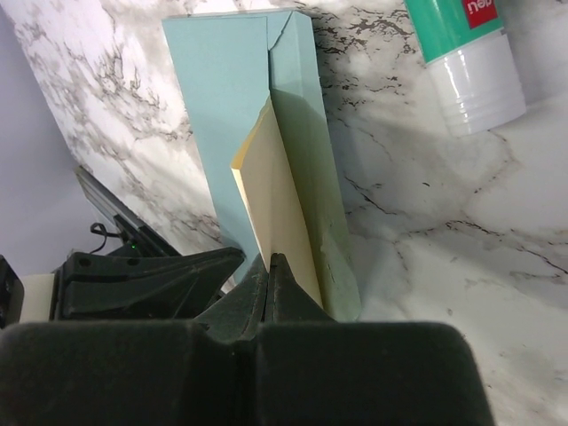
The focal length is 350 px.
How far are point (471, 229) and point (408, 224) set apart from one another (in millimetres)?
26

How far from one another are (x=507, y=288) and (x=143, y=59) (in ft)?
0.87

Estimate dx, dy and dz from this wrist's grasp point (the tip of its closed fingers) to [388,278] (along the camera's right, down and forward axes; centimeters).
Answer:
(5.6, 1.2, 2.3)

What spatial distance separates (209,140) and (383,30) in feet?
0.41

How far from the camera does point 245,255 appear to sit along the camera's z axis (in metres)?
0.28

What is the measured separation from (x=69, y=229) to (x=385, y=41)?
0.80 m

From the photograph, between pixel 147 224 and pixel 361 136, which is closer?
pixel 361 136

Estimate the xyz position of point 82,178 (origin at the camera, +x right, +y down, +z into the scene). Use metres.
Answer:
(-0.396, -0.070, 0.672)

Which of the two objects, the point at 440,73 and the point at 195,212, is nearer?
the point at 440,73

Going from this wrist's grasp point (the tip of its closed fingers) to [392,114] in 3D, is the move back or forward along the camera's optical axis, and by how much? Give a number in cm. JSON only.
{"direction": "back", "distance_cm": 2.0}

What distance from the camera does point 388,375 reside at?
0.03 meters

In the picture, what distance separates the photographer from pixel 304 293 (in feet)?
0.32

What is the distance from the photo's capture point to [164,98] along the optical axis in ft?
0.85

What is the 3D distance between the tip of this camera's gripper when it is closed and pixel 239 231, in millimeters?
118

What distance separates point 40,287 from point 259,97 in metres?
0.20

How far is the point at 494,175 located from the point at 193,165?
8.61 inches

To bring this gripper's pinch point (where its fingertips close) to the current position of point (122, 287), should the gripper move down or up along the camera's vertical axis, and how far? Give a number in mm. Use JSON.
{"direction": "down", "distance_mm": 32}

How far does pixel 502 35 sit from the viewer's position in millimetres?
85

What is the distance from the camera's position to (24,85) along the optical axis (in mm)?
578

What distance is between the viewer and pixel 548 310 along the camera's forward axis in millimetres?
120

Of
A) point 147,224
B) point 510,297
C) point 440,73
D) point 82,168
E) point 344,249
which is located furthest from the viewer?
point 82,168

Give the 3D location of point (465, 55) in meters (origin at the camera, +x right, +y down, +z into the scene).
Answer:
(0.045, -0.040, 0.086)

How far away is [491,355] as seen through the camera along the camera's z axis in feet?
0.48

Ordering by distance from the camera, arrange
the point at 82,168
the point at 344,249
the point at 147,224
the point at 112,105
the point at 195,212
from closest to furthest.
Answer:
1. the point at 344,249
2. the point at 195,212
3. the point at 112,105
4. the point at 147,224
5. the point at 82,168

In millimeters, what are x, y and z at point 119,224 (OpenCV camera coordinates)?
(-277, 17, 576)

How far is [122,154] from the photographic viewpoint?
1.328 ft

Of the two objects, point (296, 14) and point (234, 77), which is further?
point (234, 77)
